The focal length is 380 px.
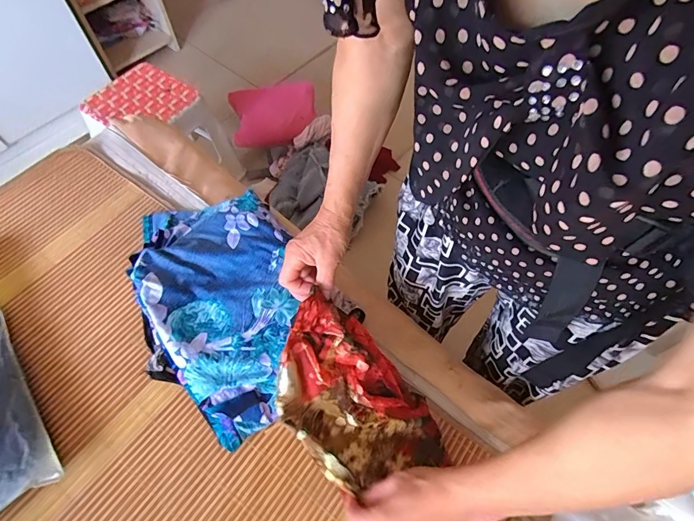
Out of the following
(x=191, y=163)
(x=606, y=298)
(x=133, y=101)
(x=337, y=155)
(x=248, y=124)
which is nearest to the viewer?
(x=606, y=298)

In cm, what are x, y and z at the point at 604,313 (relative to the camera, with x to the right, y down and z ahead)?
(22.5, 4.7, 32.8)

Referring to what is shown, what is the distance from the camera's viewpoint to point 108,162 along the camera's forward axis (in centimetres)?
70.6

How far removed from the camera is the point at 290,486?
46.3 centimetres

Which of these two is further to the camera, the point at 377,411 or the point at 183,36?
the point at 183,36

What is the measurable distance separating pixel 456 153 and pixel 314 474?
41.8 centimetres

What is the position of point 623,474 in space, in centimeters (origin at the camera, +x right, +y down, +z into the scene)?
(16.8, 13.0, 22.2)

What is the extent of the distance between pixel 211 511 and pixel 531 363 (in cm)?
43.2

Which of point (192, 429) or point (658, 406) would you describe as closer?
point (658, 406)

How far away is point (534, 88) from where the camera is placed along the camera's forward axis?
0.542 feet

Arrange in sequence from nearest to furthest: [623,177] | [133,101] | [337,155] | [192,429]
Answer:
[623,177]
[337,155]
[192,429]
[133,101]

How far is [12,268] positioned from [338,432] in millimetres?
570

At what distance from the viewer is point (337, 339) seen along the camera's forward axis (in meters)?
0.434

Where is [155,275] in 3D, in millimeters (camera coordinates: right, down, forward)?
(-264, 22, 536)

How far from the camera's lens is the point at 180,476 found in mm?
465

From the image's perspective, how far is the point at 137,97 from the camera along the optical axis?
1.068 m

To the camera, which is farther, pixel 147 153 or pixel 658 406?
pixel 147 153

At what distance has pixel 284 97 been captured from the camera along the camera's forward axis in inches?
49.88

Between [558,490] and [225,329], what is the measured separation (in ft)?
1.354

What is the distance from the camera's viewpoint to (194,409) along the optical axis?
50.3cm

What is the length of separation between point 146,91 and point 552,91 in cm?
117.4

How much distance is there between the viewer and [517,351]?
487 mm

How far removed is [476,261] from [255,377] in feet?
1.020
